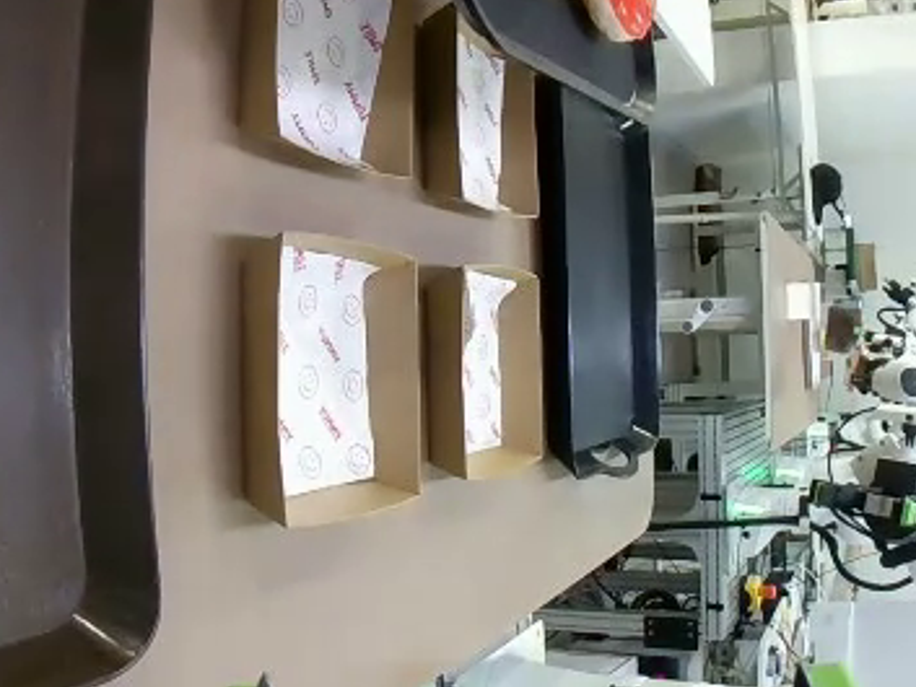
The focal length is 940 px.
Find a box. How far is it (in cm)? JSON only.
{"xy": [387, 291], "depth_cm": 56.3}
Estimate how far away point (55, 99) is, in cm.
33.2
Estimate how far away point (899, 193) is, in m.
4.460
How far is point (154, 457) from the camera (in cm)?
39.4
